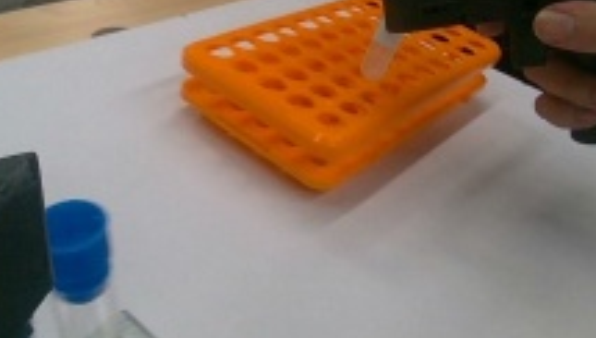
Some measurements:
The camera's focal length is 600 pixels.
Measured from the camera, the point at column 389, row 4 is 32.7 centimeters away.
For the point at column 450, row 300 versus the point at column 422, row 192, the deeper object is the point at column 422, row 192.
The point at column 214, row 214 lies at roughly 32.9 centimeters from the camera.
Judging by eye, the point at column 164, row 70 is 43.8 centimeters from the camera.
The point at column 411, row 145 appears at a camera distance of 43.1 centimeters.
